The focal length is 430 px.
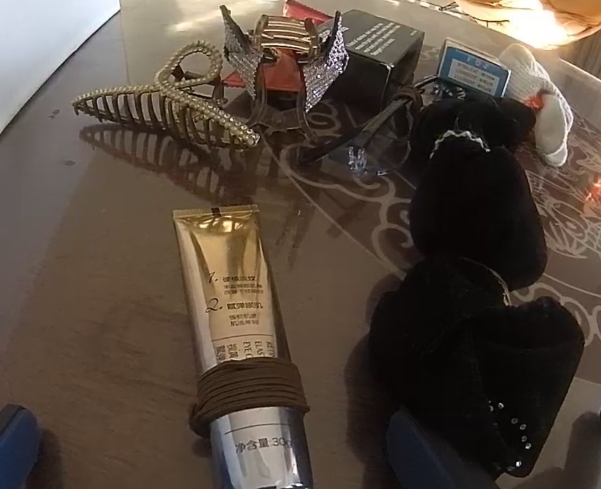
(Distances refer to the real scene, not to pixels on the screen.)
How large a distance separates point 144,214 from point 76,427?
9.3cm

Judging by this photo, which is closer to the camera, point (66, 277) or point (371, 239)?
point (66, 277)

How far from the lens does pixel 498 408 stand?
0.10 metres

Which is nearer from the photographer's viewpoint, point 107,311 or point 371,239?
point 107,311

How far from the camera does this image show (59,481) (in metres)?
0.09

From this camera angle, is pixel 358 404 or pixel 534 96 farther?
pixel 534 96

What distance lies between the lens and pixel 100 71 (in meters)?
0.26

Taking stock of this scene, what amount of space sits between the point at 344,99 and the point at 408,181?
2.95 inches

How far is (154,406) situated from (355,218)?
0.11 meters

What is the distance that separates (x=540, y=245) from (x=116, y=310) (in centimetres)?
14.8

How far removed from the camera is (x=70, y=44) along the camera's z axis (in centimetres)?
26.5

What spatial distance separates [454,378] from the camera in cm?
10.2

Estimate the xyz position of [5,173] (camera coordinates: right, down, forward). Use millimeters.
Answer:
(-145, -40, 179)

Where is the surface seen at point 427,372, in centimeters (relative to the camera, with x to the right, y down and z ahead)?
(3.5, 3.3, 10.9)

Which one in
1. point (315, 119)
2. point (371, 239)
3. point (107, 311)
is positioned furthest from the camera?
point (315, 119)

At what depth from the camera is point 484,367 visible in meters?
0.10

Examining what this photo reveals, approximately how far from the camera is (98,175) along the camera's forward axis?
183 mm

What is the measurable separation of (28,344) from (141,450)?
5.6cm

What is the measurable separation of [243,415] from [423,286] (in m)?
0.06

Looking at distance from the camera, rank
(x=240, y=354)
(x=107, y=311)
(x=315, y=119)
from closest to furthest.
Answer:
(x=240, y=354), (x=107, y=311), (x=315, y=119)

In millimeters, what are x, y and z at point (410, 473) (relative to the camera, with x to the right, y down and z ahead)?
(31, 57, 99)

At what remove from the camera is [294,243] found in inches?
6.68

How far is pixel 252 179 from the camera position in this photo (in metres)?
0.19
